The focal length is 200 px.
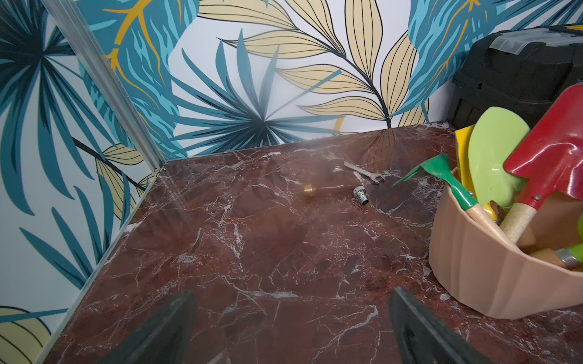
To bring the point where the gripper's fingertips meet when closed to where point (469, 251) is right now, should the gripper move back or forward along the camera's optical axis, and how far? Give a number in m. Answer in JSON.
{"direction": "forward", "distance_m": 0.098}

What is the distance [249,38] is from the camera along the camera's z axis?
437 millimetres

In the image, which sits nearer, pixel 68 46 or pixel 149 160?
pixel 68 46

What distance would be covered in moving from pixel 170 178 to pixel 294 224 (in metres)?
0.34

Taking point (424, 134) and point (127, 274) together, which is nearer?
point (127, 274)

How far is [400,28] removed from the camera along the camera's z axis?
453 mm

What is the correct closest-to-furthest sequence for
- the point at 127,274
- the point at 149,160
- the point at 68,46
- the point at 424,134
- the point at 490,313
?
the point at 490,313
the point at 127,274
the point at 68,46
the point at 424,134
the point at 149,160

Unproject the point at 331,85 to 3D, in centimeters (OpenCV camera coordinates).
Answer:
(10.1, -22.3, 50.8)

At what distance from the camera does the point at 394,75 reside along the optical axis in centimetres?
50.9

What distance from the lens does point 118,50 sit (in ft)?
1.41

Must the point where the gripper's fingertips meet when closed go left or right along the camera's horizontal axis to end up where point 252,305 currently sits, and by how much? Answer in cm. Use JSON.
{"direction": "left", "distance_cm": 5.1}

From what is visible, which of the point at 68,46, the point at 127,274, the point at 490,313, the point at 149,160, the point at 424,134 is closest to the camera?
the point at 490,313

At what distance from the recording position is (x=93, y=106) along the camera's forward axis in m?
0.42

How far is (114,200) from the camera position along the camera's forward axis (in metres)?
0.45

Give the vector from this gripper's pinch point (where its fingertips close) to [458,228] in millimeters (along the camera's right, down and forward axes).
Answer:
(162, -7, 102)

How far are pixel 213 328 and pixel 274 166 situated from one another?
1.032 feet

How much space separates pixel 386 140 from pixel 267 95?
0.32 metres

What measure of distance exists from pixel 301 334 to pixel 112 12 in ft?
2.01

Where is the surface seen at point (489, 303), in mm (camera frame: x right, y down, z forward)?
(203, 117, 207)

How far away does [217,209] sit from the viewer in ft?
1.31

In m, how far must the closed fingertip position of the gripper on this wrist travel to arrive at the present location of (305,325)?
0.19

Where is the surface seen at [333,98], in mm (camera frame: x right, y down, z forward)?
(111, -200, 529)

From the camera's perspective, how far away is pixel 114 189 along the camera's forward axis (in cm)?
45.2

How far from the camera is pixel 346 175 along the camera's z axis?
39.5 centimetres

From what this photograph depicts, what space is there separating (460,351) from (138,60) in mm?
614

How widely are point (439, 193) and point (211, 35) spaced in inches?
21.14

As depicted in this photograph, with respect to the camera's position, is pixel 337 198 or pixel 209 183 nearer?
pixel 337 198
